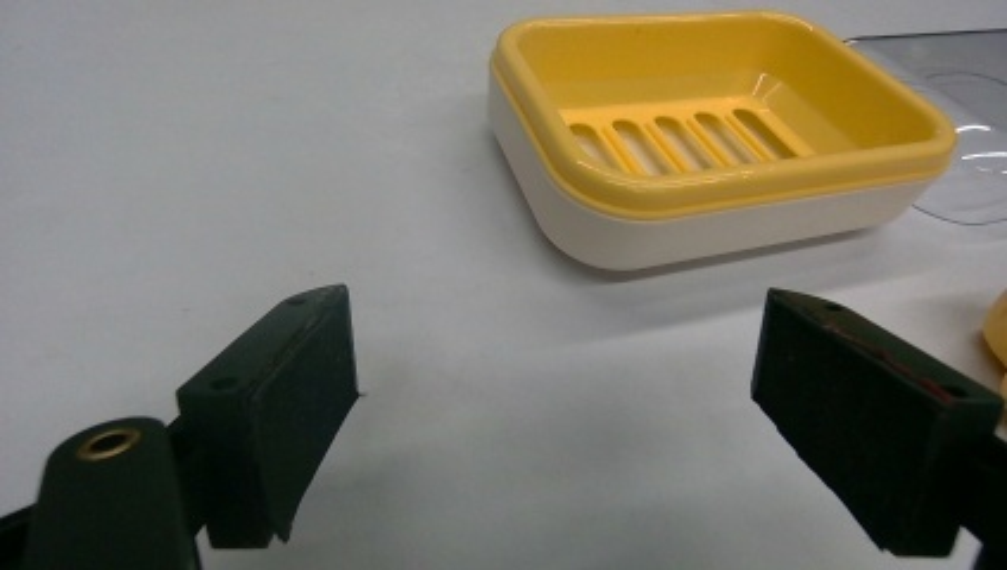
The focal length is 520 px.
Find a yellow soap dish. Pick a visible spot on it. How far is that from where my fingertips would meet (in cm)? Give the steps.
Where the fingertips would meet: pixel (547, 319), depth ≈ 11.4 cm
Yellow soap dish: pixel (708, 136), depth ≈ 18.8 cm
Forward = object depth - fingertip depth = 18.8 - 11.4 = 7.4 cm
Right of the fingertips ≈ 6.5 cm
Down from the fingertips ≈ -6.2 cm
Total distance = √(forward² + right² + down²) = √(7.4² + 6.5² + (-6.2)²) = 11.6 cm
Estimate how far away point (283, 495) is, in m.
0.069
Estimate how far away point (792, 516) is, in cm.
11.3
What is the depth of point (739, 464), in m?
0.119
